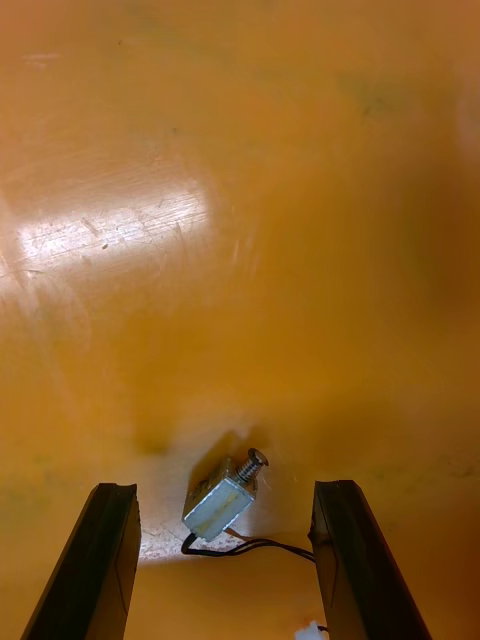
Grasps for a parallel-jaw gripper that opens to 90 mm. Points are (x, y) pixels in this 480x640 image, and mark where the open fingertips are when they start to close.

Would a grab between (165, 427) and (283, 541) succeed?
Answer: Yes

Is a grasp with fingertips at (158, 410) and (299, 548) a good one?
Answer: Yes

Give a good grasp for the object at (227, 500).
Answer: [[182, 446], [268, 525]]

